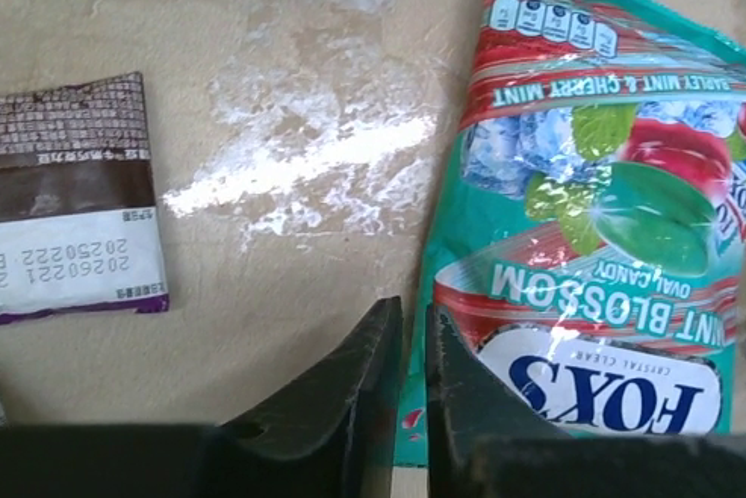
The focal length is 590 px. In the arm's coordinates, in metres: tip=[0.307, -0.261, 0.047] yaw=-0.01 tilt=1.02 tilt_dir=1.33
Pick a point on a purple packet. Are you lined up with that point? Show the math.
Purple packet: pixel (53, 203)
Spot straight below the gripper: (376, 313)
Gap right in the picture ~ -0.083 m
Gap up in the picture ~ 0.026 m
Picture right, in the arm's axes = (cos(yaw), sin(yaw)) = (cos(-0.01), sin(-0.01)) = (1.000, -0.010)
Picture up, in the arm's axes = (-sin(yaw), cos(yaw)) = (0.010, 1.000)
Move = gap right * picture right + gap up * picture up = -0.083 * (1.000, -0.010) + 0.026 * (0.010, 1.000) = (-0.083, 0.027) m
Goal = tip + move = (0.307, -0.261) + (-0.083, 0.027) = (0.224, -0.234) m
Length of the move = sqrt((-0.083)**2 + 0.027**2) = 0.087 m
Lined up (within 0.02 m)? 0.087 >= 0.02, so no
